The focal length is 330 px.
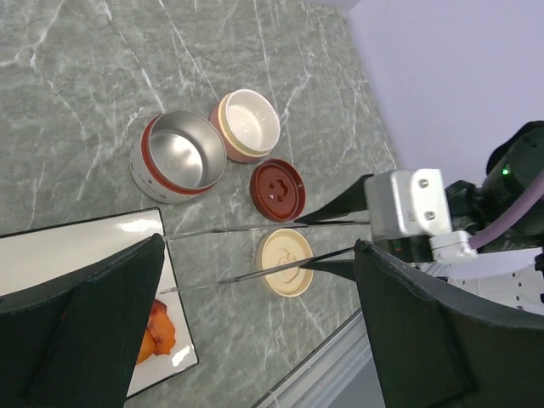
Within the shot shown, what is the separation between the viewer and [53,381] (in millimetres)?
76

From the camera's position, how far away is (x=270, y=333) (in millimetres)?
540

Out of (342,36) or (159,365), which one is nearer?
(159,365)

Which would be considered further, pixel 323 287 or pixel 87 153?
pixel 323 287

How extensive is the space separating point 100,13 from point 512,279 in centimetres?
75.4

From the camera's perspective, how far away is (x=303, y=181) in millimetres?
669

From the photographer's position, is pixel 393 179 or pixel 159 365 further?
pixel 159 365

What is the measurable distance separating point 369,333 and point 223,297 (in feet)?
1.33

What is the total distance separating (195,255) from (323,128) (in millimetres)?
423

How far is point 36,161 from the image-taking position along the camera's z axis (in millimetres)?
393

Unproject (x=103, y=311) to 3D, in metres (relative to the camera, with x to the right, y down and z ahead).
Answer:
(-0.049, 0.031, 0.097)

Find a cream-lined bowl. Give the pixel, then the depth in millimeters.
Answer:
(246, 126), 589 millimeters

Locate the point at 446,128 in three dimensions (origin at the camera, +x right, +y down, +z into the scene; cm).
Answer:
(46.1, -20.3, 86.6)

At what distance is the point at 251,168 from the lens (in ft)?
1.95

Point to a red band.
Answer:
(153, 171)

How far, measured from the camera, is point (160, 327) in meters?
0.41

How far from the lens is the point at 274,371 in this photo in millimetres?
529

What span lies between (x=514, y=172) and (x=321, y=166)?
51.8cm

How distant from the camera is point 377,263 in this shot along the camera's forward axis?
0.380ft
